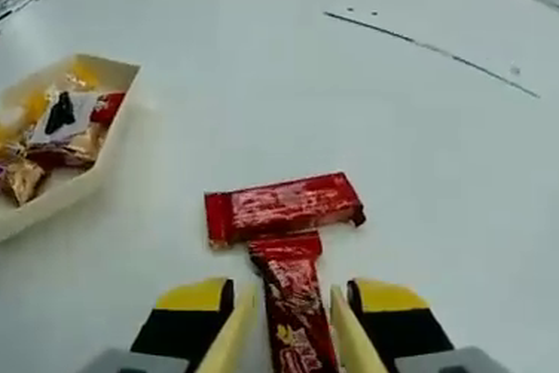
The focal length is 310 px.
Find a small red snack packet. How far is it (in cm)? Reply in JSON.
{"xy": [277, 208], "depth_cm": 16.7}
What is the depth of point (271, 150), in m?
0.216
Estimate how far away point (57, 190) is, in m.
0.149
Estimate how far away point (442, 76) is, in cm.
28.8
